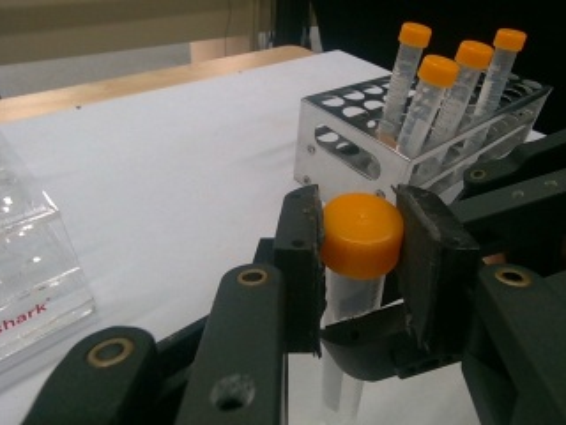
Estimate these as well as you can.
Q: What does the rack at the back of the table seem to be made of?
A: Shiny metal
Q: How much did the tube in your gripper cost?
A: I can't tell the tube's price from a photo.
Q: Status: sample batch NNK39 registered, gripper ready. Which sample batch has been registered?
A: NNK39
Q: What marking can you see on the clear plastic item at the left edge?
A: It has red lettering, partly cut off, that ends in "hark".
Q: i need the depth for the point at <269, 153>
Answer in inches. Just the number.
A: 14.1
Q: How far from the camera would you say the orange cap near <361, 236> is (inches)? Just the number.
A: 3.5
